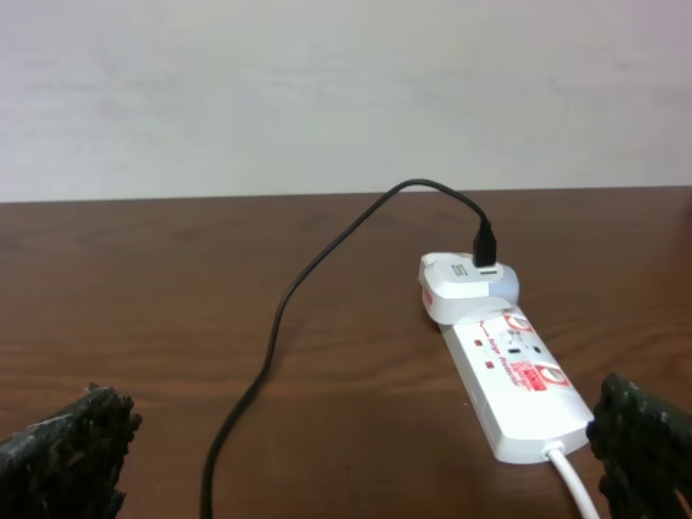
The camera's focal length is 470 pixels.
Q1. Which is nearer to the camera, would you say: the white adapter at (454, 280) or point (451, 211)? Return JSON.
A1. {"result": "white adapter at (454, 280)"}

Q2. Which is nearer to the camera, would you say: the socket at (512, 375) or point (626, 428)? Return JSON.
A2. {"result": "point (626, 428)"}

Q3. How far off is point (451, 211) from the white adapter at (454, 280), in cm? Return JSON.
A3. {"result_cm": 24.7}

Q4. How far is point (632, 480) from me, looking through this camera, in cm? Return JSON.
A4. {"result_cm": 7.6}

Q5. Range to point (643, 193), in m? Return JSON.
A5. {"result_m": 0.627}

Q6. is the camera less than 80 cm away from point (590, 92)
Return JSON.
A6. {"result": true}

